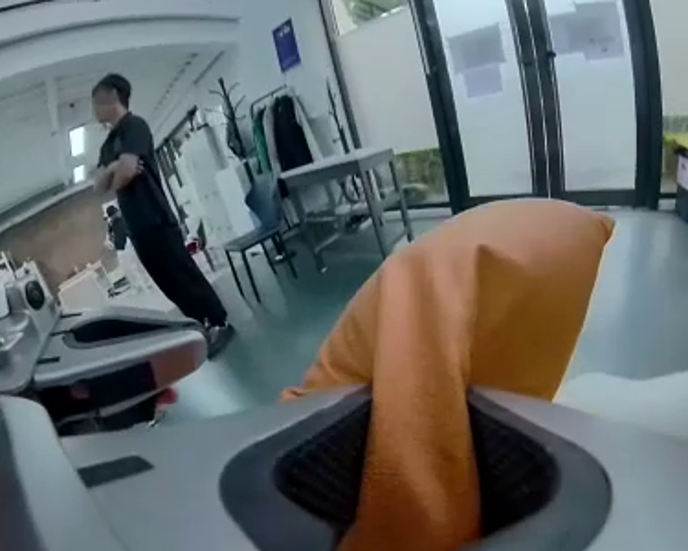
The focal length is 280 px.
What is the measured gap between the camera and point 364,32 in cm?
203.4

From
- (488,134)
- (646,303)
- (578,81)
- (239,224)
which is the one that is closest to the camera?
(646,303)

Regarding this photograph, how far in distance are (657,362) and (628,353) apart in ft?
0.389

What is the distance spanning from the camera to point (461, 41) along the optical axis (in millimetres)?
1588

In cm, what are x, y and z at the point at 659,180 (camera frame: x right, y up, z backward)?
(219.9, 65.8, -110.0)

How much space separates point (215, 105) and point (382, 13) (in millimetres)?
2502

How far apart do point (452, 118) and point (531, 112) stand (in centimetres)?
65.4

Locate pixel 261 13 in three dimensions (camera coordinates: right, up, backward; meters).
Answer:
(-1.011, 2.559, -2.205)

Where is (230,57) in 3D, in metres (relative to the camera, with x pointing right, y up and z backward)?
(-1.475, 2.448, -2.758)

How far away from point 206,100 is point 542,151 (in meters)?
4.147

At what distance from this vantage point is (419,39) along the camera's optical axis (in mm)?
1732

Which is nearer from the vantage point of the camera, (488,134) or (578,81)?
(578,81)

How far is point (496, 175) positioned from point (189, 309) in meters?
2.419

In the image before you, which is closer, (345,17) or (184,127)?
(345,17)

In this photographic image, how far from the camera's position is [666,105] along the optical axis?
85.7 cm

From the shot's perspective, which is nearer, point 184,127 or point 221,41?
point 221,41

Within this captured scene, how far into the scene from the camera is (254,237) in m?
2.066

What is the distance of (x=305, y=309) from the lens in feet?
5.978

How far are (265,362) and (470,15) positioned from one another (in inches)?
107.31

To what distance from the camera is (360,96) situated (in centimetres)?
240.6

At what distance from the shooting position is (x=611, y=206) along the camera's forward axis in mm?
1451

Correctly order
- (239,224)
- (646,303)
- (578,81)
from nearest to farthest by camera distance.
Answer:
(646,303), (578,81), (239,224)

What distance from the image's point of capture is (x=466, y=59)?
5.391 feet
